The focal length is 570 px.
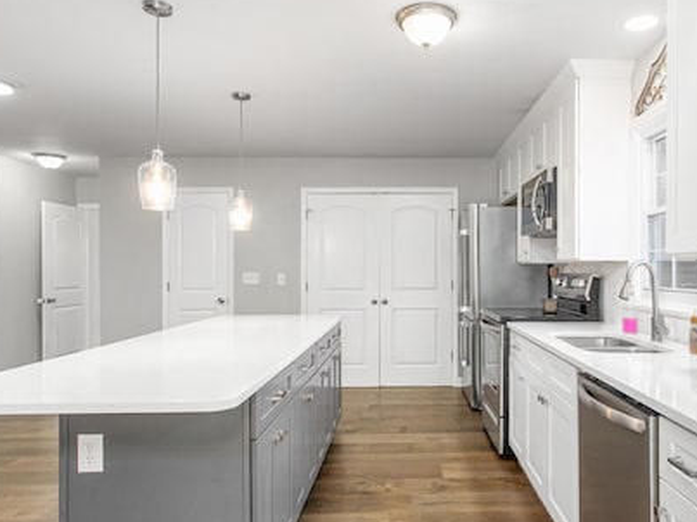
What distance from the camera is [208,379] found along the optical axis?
189cm

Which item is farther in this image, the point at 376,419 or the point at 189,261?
the point at 189,261

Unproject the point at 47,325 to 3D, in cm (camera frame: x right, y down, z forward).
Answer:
(-336, 75, 686)

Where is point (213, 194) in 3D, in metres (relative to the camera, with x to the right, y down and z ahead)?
(-1.40, -0.69, 6.27)

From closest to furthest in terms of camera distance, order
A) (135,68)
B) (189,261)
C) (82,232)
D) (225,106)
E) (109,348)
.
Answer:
(109,348) < (135,68) < (225,106) < (189,261) < (82,232)

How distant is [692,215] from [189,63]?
282 centimetres

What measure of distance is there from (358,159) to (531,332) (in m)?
3.62

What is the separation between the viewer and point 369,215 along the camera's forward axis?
19.8ft

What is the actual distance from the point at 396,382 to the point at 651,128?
3795mm

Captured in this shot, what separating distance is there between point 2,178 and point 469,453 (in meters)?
5.57

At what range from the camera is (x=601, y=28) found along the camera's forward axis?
2741mm

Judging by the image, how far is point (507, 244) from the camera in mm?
4468

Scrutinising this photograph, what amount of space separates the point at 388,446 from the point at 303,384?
1408mm

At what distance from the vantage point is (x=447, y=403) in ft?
16.5

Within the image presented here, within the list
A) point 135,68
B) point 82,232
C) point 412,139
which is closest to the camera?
point 135,68

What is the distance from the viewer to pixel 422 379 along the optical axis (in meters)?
5.89

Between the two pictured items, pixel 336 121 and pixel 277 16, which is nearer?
pixel 277 16

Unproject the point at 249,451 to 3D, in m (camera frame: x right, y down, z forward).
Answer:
(-0.31, 0.62, 1.84)

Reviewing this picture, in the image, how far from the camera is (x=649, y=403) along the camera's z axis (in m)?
1.42

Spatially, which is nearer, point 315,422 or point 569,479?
point 569,479

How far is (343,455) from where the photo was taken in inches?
143

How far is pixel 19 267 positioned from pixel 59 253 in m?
0.56

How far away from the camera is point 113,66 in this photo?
3.59m
